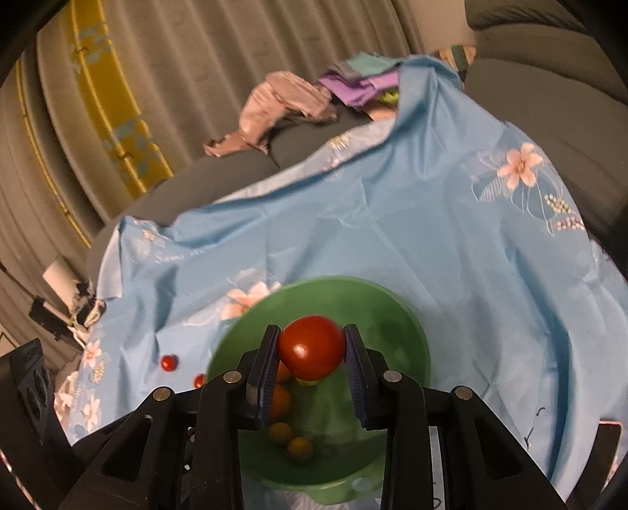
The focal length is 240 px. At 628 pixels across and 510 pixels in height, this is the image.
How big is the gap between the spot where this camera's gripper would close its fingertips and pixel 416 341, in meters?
0.099

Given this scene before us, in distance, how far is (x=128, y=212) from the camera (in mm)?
575

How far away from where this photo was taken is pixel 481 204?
355 millimetres

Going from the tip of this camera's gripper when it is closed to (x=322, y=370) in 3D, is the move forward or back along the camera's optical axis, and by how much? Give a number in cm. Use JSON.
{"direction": "back", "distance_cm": 2.9}

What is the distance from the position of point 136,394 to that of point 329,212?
1.625 ft

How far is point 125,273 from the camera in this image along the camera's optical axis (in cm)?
57.5

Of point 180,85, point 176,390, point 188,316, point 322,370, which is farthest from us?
point 180,85

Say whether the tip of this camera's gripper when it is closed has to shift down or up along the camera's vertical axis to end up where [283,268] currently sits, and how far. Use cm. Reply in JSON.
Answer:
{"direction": "up", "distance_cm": 3.8}

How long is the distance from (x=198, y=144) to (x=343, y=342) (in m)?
1.064

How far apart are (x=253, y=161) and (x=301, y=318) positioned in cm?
56.2

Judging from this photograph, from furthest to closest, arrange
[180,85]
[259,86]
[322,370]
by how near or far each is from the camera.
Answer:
[180,85] > [259,86] > [322,370]

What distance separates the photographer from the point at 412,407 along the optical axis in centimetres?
6.1

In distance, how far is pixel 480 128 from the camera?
1.264 feet

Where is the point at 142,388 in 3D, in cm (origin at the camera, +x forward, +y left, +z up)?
(31.1, 30.2, -21.1)

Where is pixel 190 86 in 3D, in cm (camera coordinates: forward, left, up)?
(69.0, 50.4, 75.5)

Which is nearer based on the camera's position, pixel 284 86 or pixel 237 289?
pixel 237 289

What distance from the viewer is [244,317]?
0.842ft

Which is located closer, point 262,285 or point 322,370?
point 322,370

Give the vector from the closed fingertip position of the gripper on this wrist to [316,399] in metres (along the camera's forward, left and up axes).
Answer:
(0.100, -0.003, -0.101)

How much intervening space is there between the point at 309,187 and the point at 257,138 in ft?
0.619

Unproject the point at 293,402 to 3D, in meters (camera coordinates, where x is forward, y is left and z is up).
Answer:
(0.233, 0.022, -0.144)

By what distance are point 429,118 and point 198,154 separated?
892 mm

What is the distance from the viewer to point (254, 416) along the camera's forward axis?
6.5cm

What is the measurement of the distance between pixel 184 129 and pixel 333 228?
2.817 ft

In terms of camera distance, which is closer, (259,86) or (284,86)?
(284,86)

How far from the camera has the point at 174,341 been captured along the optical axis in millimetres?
353

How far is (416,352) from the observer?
180 mm
